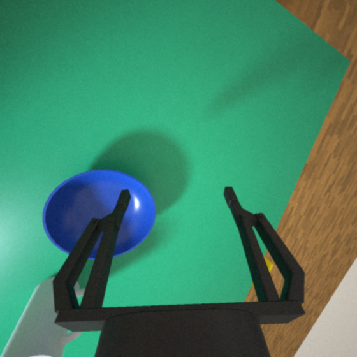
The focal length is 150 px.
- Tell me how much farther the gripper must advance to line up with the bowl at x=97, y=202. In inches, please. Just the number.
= 1.9
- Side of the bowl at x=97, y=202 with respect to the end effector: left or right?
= left
